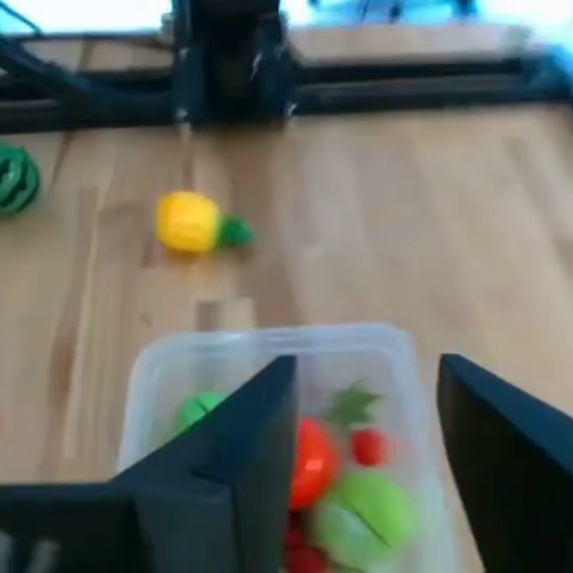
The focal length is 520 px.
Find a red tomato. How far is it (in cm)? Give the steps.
Position in the image: (314, 471)
Endpoints: (311, 504), (321, 425)
Size in the image = √((321 - 311)² + (504 - 425)²) = 80 px
Actual size ≈ 4.5 cm
Depth = focal length × actual size / size in the image = 520 × 4.5 / 80 = 29.2 cm
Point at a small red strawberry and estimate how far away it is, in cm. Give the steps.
Position in the image: (371, 444)
Endpoints: (352, 447), (392, 447)
Size in the image = 392 - 352 = 40 px
Actual size ≈ 2.7 cm
Depth = focal length × actual size / size in the image = 520 × 2.7 / 40 = 35.1 cm
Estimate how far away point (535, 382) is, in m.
0.38
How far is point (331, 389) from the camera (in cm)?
37.0
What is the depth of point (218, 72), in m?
0.49
